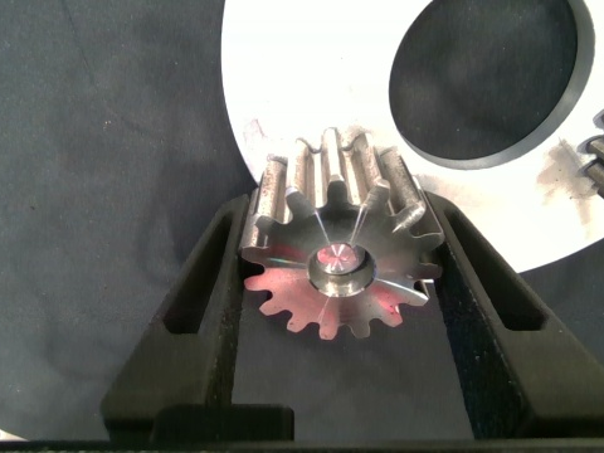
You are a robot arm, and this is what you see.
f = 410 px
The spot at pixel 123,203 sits 13.9 cm from the camera.
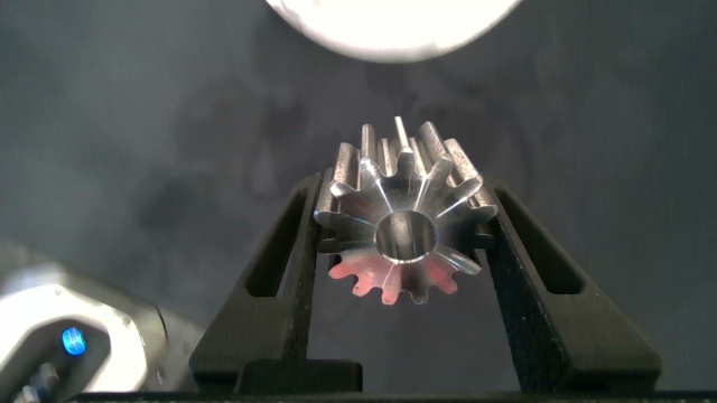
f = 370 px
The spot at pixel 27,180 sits 20.8 cm from the camera.
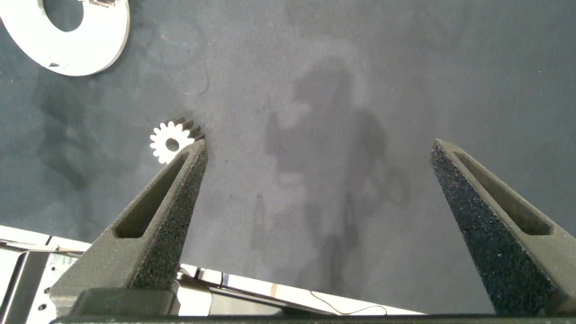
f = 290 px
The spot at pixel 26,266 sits 46.6 cm from the camera.
